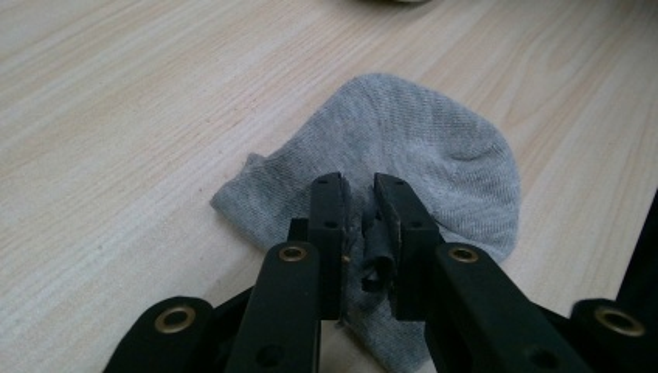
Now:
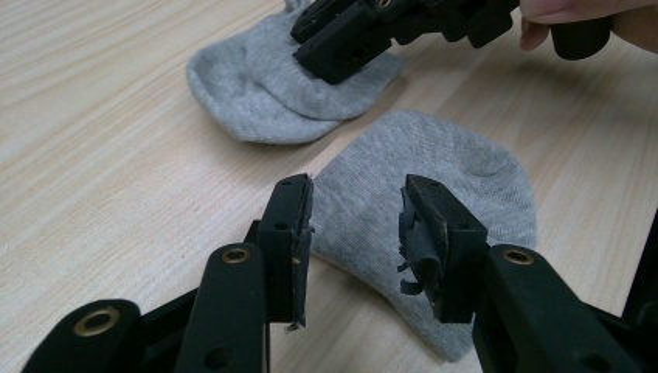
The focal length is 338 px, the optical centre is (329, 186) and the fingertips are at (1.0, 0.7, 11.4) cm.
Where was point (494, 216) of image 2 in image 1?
[467, 212]
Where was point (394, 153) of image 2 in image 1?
[356, 132]
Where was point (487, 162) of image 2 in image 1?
[469, 143]
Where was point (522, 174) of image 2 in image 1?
[508, 160]
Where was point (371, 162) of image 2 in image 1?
[330, 145]
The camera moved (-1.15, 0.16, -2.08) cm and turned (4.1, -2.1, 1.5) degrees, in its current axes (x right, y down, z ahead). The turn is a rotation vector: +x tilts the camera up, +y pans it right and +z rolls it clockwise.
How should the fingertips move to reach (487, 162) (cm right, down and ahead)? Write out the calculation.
Same point in image 1: (469, 143)
Lens distortion: small
With the camera's turn undone = (469, 143) rotated by (-4.1, 2.1, -1.5) degrees = (482, 163)
Shift in x = 482 − 487 = -5 px, too small to triangulate
Depth ≈ 14.1 cm
Right of the camera = (x − centre x) × depth / focal length = (487 − 329) × 14.1 / 338 = 6.6 cm
Down from the camera = (y − centre y) × depth / focal length = (162 − 186) × 14.1 / 338 = -1.0 cm
Offset = (right, down, depth) − fingertips = (6.6, -1.0, 14.1) − (1.0, 0.7, 11.4) = (5.6, -1.7, 2.7) cm
Between the fingers? no
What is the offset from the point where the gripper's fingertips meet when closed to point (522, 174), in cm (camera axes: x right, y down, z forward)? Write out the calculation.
Same point in image 1: (508, 160)
Lens distortion: small
With the camera's turn undone = (508, 160) rotated by (-4.1, 2.1, -1.5) degrees = (523, 179)
Shift in y = 179 − 174 = 5 px, too small to triangulate
Depth ≈ 14.3 cm
Right of the camera = (x − centre x) × depth / focal length = (522 − 329) × 14.3 / 338 = 8.2 cm
Down from the camera = (y − centre y) × depth / focal length = (174 − 186) × 14.3 / 338 = -0.5 cm
Offset = (right, down, depth) − fingertips = (8.2, -0.5, 14.3) − (1.0, 0.7, 11.4) = (7.2, -1.2, 2.9) cm
Between the fingers? no
